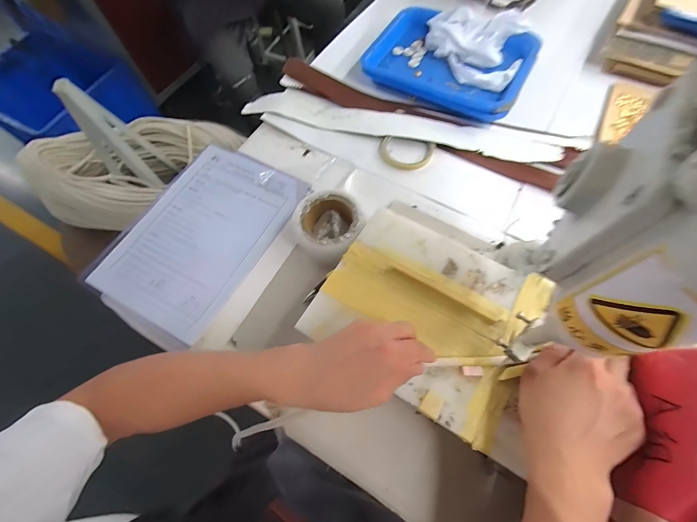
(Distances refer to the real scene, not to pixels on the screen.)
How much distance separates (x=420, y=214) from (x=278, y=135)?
29.4 cm

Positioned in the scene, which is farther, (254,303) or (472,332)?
(254,303)

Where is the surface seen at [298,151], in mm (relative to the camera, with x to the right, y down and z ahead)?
(-88, -193, 547)

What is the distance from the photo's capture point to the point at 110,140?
79.0 centimetres

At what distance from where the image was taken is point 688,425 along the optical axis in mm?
244

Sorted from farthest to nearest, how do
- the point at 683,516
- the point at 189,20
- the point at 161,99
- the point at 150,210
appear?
the point at 161,99 > the point at 189,20 > the point at 150,210 > the point at 683,516

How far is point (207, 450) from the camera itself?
743mm

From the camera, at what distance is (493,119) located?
539 millimetres

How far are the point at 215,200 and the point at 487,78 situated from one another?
0.516 metres

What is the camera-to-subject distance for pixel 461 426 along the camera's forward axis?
315 mm

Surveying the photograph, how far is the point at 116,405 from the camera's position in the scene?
297mm

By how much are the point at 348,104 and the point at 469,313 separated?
0.440 metres

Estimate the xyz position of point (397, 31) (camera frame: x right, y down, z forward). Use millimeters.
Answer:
(95, -451, 610)

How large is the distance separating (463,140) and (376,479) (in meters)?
0.512

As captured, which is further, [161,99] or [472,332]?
[161,99]

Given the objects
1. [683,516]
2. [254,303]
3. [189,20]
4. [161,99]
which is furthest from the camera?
[161,99]

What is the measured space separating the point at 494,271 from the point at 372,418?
0.758ft

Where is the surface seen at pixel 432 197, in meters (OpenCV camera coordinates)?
(0.135, -0.102, 0.502)

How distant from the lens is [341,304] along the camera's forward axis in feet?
1.217

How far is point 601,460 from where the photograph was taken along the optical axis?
0.251 meters

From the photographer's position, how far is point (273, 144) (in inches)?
21.91

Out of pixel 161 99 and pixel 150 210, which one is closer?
pixel 150 210

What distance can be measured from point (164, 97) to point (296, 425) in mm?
1613
